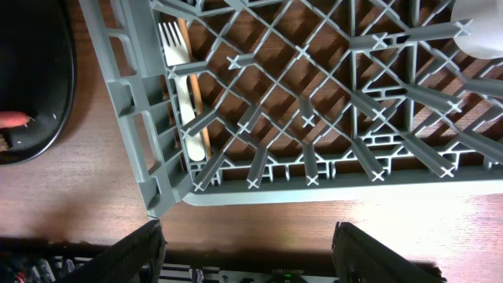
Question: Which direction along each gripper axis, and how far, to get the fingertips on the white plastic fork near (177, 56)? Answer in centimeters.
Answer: It's 8.2 centimeters to the left, 3.9 centimeters up and 22.4 centimeters forward.

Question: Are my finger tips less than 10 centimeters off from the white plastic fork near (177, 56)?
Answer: no

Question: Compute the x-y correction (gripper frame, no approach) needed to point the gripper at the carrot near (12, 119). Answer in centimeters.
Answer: Aligning the claw with the carrot near (12, 119) in the tool frame takes 32.9 centimeters to the left and 4.7 centimeters down.

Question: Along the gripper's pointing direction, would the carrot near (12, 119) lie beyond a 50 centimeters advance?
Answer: no

